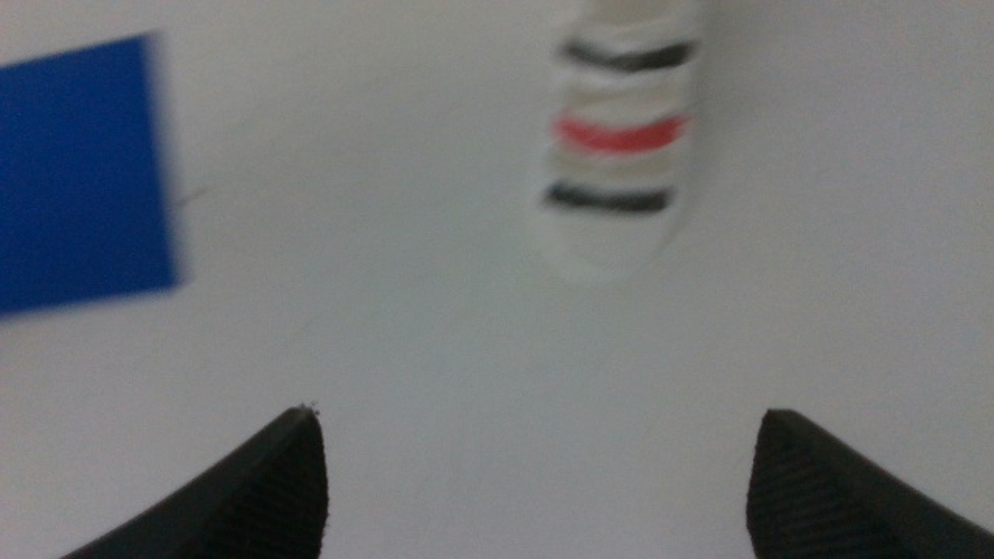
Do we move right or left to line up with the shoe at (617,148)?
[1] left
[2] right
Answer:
[2] right
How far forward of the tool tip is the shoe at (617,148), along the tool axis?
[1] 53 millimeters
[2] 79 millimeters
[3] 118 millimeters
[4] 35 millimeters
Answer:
[3] 118 millimeters
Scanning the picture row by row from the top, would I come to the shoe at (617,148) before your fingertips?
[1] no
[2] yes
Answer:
[2] yes
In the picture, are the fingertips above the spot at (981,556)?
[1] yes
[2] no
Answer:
[1] yes
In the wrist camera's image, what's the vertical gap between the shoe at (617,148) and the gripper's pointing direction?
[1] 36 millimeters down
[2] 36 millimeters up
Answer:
[2] 36 millimeters up
